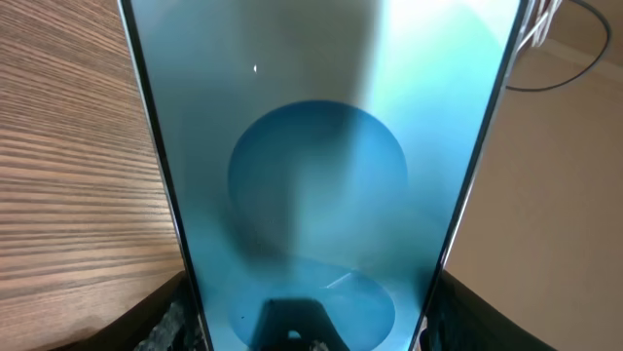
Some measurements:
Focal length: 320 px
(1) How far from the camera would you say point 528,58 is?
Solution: 73.7 cm
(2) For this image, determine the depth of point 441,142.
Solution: 6.6 cm
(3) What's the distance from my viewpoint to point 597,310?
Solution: 63.2 cm
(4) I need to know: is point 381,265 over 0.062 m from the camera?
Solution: yep
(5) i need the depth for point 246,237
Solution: 7.3 cm
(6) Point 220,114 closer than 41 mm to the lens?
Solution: nope
